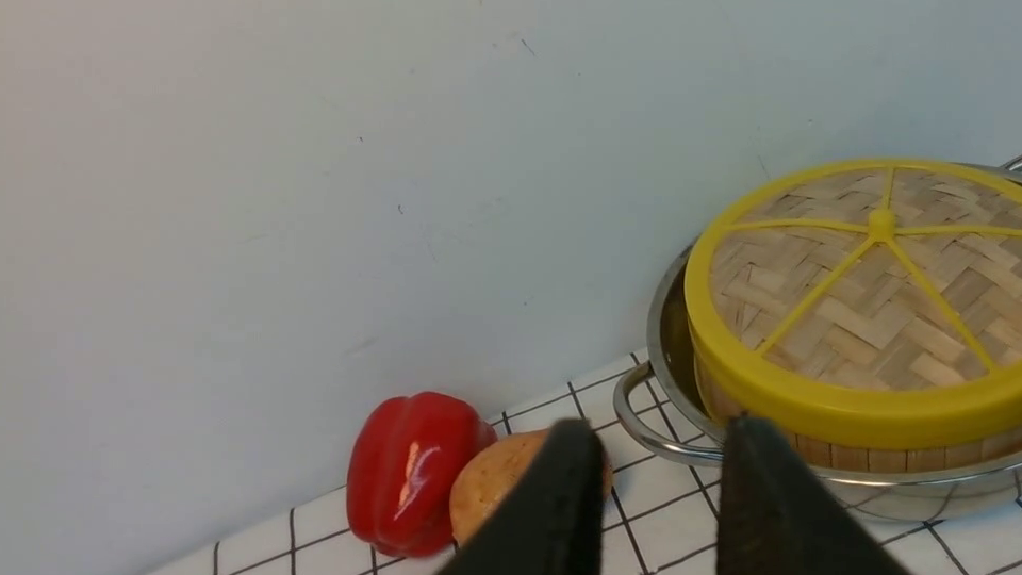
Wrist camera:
Of the two objects, the lid and the glossy red bell pepper, the one with the shorter real length is the glossy red bell pepper.
In order to be centred horizontally, the lid would have to be shifted to the left.
Horizontal centring requires the pot at pixel column 946, row 492 to move toward the left.
Vertical direction in the photo, the lid to the pot at pixel column 946, row 492: down.
